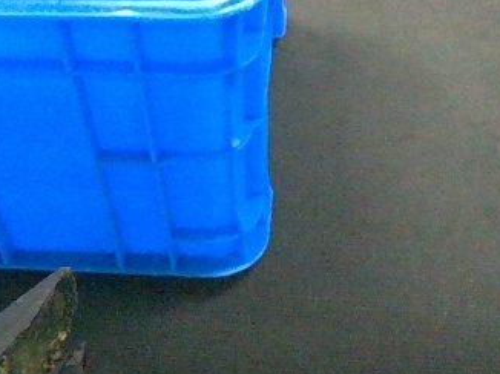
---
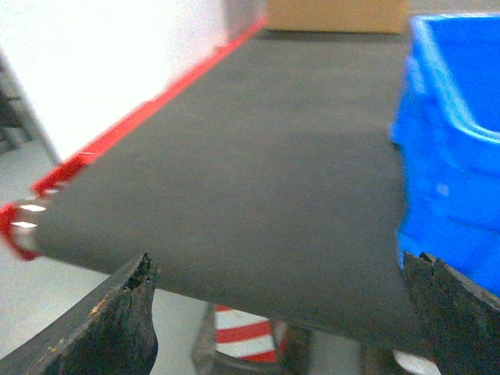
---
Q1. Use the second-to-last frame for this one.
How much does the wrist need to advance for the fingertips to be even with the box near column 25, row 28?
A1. In the gripper's forward direction, the gap from the tips to the box near column 25, row 28 measures 15.1 centimeters.

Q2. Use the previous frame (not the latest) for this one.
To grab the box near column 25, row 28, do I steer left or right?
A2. Compared with the jaws, the box near column 25, row 28 is off to the left.

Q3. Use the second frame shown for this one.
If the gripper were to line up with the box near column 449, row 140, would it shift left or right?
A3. To line up with the box near column 449, row 140, the gripper must shift right.

